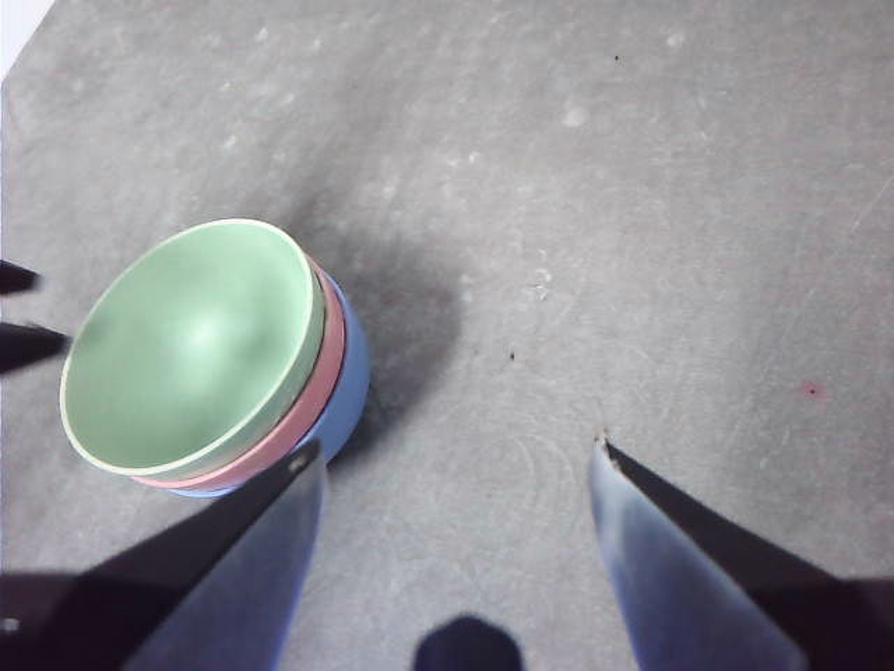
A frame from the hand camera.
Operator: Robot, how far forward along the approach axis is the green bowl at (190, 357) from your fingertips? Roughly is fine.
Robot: 0.24 m
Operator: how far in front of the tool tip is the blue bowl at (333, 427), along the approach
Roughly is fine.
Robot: 0.17 m
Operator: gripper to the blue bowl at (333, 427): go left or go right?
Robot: left
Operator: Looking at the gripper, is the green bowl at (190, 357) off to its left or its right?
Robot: left
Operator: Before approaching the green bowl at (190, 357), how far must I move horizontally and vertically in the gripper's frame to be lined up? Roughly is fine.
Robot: left: 0.16 m / down: 0.08 m
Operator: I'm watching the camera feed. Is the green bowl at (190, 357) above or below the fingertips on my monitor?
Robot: above
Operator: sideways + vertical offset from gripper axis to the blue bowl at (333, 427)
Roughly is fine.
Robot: left: 0.06 m / down: 0.09 m
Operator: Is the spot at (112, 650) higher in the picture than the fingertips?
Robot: no
